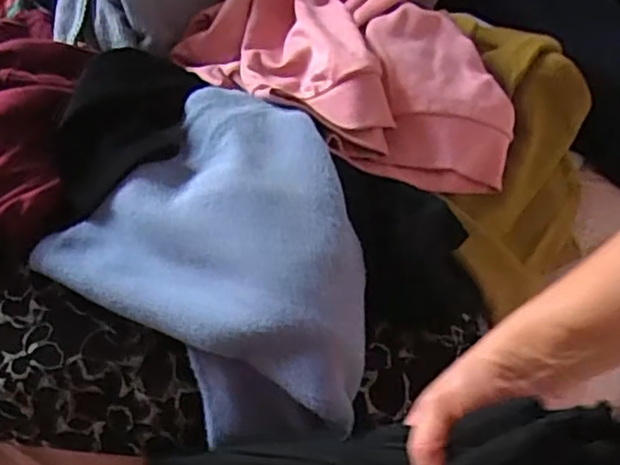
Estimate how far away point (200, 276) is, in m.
0.546
